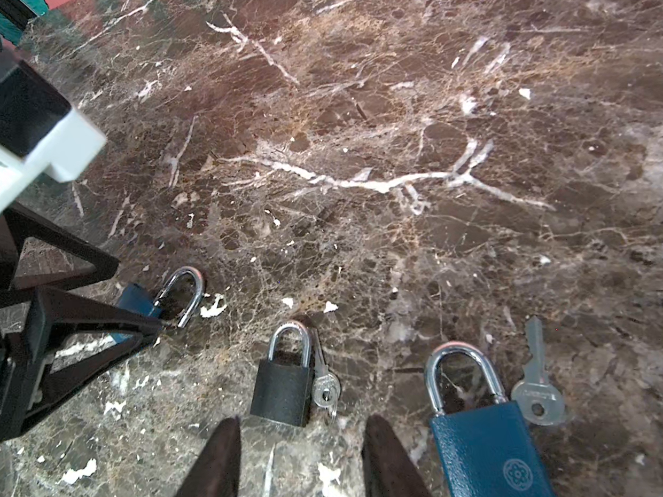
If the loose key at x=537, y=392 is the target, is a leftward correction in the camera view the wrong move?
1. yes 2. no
1.
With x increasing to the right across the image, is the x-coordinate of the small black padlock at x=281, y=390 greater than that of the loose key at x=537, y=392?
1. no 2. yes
1.
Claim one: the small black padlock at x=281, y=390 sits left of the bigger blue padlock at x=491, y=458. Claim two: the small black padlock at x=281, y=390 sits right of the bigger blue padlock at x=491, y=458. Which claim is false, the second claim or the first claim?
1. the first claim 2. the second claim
2.
